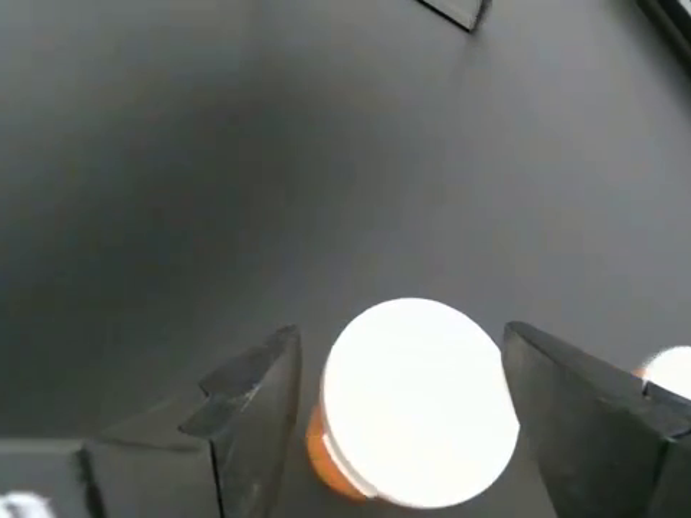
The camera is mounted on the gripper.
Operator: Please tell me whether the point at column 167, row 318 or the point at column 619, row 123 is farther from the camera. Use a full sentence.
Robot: Of the point at column 167, row 318 and the point at column 619, row 123, the one farther from the camera is the point at column 619, row 123.
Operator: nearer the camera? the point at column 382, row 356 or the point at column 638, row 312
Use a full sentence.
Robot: Between the point at column 382, row 356 and the point at column 638, row 312, the lens is nearest to the point at column 382, row 356.
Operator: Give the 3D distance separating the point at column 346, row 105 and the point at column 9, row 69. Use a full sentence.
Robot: In the real scene, the point at column 346, row 105 and the point at column 9, row 69 are separated by 156 mm, point to point.
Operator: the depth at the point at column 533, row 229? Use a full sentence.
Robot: The distance from the camera to the point at column 533, row 229 is 199 mm.
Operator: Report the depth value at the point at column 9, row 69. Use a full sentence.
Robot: The depth of the point at column 9, row 69 is 216 mm.
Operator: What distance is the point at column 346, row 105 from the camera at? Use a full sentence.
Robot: The point at column 346, row 105 appears at a camera distance of 221 mm.
